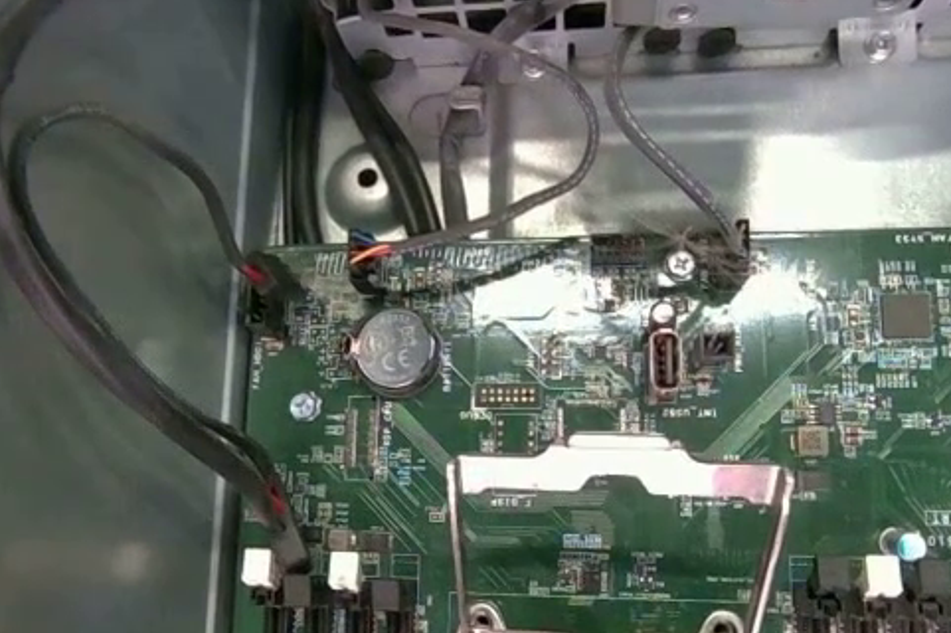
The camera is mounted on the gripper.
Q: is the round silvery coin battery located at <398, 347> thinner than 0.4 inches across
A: no
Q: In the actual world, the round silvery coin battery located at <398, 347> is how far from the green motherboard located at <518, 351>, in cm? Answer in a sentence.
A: The direct distance between the round silvery coin battery located at <398, 347> and the green motherboard located at <518, 351> works out to 3.0 centimeters.
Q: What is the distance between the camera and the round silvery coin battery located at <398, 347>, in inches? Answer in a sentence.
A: The round silvery coin battery located at <398, 347> lies at roughly 7.7 inches from the camera.
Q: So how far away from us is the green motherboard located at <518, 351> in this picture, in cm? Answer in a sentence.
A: The distance between the lens and the green motherboard located at <518, 351> is 19.6 centimeters.
